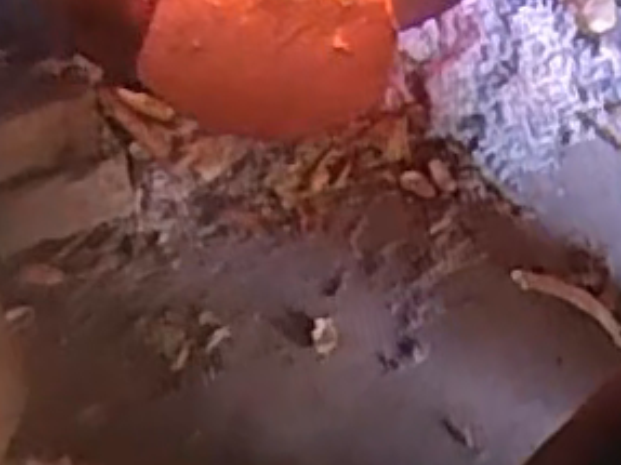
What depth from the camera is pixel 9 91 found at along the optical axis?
2.582 ft

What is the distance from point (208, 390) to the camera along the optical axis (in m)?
0.814

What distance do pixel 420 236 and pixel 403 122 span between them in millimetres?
92

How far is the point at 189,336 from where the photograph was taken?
2.743 feet

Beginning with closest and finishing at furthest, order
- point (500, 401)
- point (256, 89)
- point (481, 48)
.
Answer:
point (256, 89), point (500, 401), point (481, 48)

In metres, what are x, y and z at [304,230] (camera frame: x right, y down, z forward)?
(-0.004, -0.002, 0.909)

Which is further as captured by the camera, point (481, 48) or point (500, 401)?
point (481, 48)

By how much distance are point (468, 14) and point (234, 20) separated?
0.285 metres

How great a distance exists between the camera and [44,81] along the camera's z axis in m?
0.797

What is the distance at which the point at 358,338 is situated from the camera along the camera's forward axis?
844 millimetres

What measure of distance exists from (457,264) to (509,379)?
100 millimetres

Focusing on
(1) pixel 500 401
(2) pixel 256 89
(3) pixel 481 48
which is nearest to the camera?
(2) pixel 256 89

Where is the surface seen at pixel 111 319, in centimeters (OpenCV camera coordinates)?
(-13.4, 5.8, 84.5)

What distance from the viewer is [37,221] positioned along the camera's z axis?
853 millimetres

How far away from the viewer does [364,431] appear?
0.801 meters

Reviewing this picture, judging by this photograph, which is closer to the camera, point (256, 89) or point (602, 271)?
point (256, 89)

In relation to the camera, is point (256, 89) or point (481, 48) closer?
point (256, 89)

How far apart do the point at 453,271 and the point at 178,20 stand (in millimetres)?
285

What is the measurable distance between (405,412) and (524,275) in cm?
14.6

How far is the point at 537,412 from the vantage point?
32.30 inches

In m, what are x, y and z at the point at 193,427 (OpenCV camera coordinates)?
(-0.073, 0.123, 0.792)

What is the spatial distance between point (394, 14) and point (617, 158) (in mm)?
283

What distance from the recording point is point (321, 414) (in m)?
0.806
